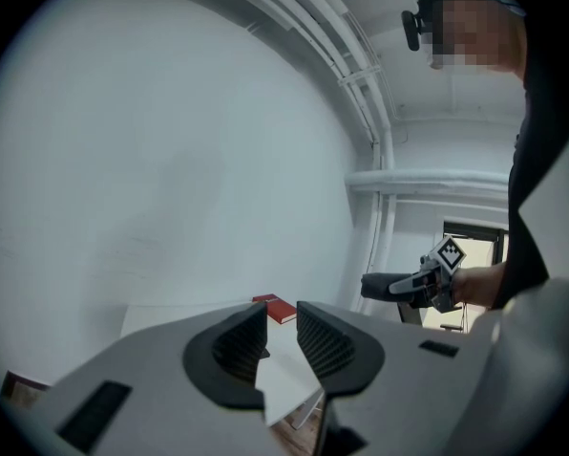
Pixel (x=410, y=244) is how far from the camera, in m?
1.391 m
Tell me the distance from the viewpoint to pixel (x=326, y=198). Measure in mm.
1298 mm
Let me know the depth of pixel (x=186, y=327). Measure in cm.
6.0 cm
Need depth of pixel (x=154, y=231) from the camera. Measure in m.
0.461 m
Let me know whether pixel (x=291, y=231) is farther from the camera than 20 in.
Yes
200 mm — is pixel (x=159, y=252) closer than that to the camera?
No
